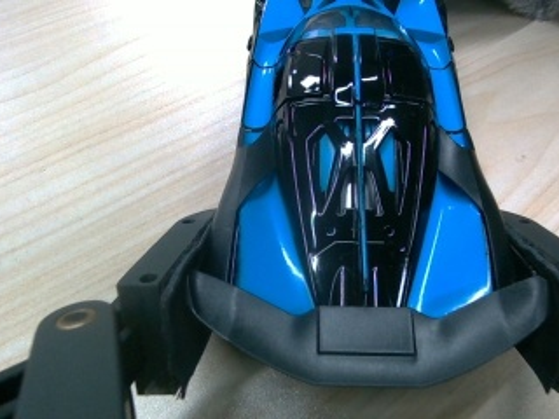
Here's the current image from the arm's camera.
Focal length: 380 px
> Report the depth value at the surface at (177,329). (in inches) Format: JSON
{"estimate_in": 2.7}
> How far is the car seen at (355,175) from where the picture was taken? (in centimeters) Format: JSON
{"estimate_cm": 7.7}
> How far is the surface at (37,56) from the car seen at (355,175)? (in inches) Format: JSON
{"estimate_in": 6.0}
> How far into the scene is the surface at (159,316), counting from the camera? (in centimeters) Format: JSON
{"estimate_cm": 6.4}
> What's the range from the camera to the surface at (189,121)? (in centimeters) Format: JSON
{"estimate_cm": 13.9}
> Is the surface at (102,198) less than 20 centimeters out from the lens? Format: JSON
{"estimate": true}
